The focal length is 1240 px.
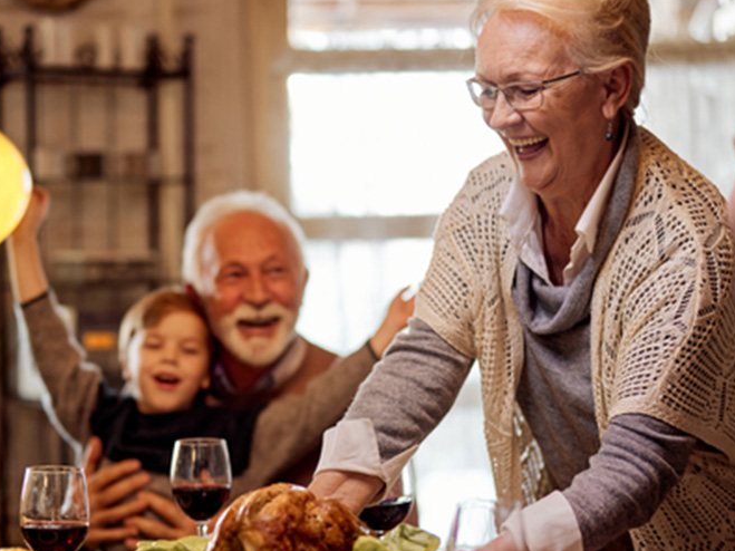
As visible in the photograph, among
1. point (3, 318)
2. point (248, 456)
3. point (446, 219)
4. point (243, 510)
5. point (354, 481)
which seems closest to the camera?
point (243, 510)

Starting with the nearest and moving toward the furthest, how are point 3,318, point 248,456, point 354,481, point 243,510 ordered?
point 243,510 < point 354,481 < point 248,456 < point 3,318

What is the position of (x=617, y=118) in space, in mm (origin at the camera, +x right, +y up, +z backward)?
(356, 224, -1817)

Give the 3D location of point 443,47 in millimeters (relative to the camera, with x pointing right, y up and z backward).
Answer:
(283, 857, -4707)

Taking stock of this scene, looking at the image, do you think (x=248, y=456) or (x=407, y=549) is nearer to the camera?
(x=407, y=549)

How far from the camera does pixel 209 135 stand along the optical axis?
15.0ft

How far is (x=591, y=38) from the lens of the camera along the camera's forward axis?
5.71 feet

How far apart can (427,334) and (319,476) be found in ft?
1.09

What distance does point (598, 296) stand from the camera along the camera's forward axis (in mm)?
1741

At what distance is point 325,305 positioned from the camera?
457 centimetres

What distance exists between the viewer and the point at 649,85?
484 centimetres

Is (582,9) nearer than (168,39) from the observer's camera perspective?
Yes

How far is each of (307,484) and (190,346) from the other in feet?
1.40

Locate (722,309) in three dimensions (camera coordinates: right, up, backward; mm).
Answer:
(449, -43, -1629)

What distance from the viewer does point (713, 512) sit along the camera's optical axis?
1733mm

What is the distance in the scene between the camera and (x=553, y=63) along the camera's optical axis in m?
1.74

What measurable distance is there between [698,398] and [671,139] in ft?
10.8

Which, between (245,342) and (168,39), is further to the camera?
(168,39)

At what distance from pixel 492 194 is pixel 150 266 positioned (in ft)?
7.84

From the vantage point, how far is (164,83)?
4.52 m

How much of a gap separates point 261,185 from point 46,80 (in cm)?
88

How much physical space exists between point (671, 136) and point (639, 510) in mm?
3409

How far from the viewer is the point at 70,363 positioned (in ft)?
9.50
